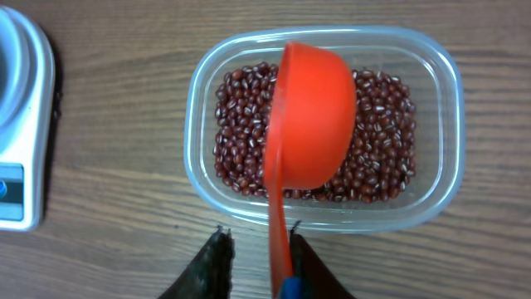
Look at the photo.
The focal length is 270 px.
Query: Looking through the camera, how would the scale at pixel (x=26, y=55) have to move, left/right, up/down and forward/back, to end up at the scoop at pixel (x=314, y=98)?
Result: right by 24.3 cm, down by 6.8 cm and back by 14.7 cm
Query: What's the sideways direction that gets the gripper clear of the bowl at pixel (x=395, y=50)?
Result: left
Query: quick depth q: does the bowl at pixel (x=395, y=50) need to go farther from the cam or closer to the cam to get to the scale at pixel (x=26, y=55)?
Result: farther
